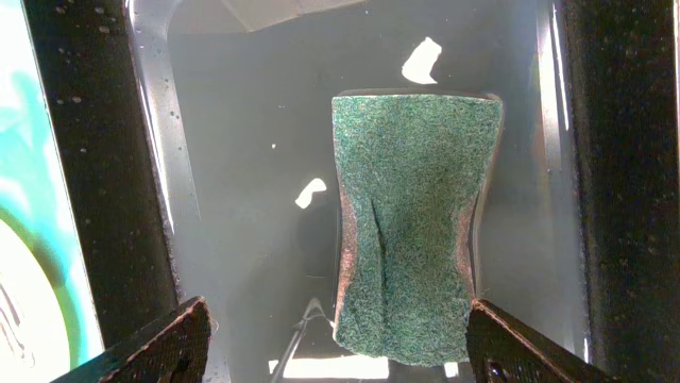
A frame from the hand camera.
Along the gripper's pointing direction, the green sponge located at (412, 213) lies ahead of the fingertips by 3.0 centimeters.
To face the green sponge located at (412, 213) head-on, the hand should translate 2.5 centimeters to the right and 1.6 centimeters up.
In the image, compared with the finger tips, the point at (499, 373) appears lower.
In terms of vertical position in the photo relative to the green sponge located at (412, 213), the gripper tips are further down.
